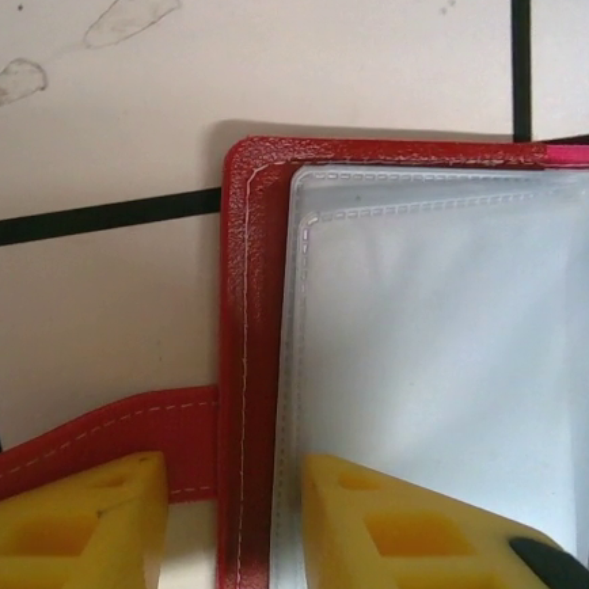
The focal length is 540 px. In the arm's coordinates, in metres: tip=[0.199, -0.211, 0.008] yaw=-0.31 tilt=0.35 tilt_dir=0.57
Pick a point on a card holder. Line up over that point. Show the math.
Card holder: at (468, 325)
Where the gripper would land: (232, 479)
Error right in the picture ≈ 0.042 m
Error up in the picture ≈ 0.027 m
Picture right, in the arm's axes = (cos(yaw), sin(yaw)) = (cos(-0.31), sin(-0.31)) = (0.952, -0.305)
Picture up, in the arm's axes = (-sin(yaw), cos(yaw)) = (0.305, 0.952)
Move = error right * picture right + error up * picture up = 0.042 * (0.952, -0.305) + 0.027 * (0.305, 0.952) = (0.048, 0.013) m
Goal = tip + move = (0.199, -0.211) + (0.048, 0.013) = (0.247, -0.198) m
Distance to move = sqrt(0.048^2 + 0.013^2) = 0.050 m
Lined up already (within 0.02 m)? 0.050 >= 0.02, so no
